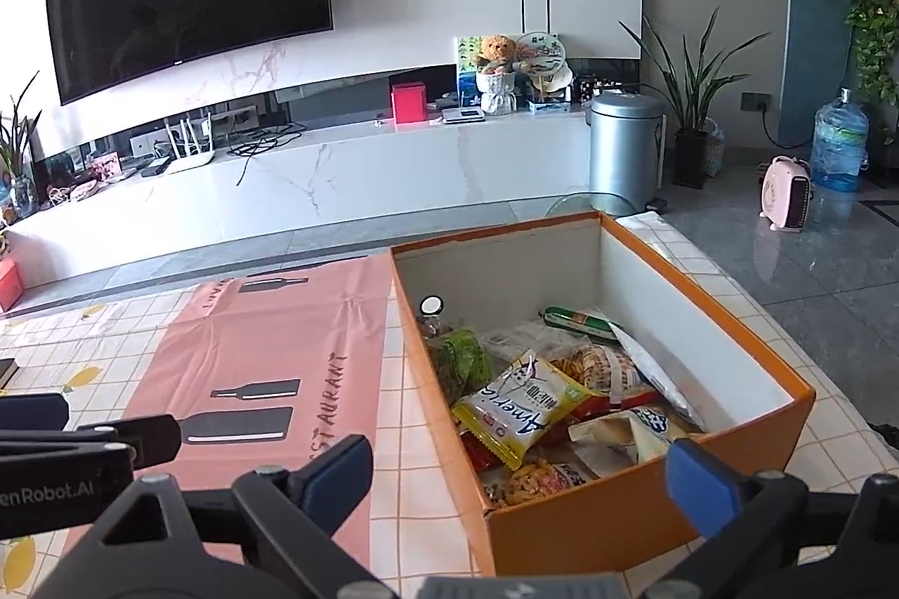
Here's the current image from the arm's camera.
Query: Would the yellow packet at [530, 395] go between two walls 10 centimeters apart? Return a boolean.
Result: true
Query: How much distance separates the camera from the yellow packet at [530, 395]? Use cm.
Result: 38.8 centimeters, roughly.
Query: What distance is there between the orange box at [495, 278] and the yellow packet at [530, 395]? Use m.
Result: I get 0.154 meters.
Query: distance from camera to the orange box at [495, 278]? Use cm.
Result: Roughly 50.4 centimeters.
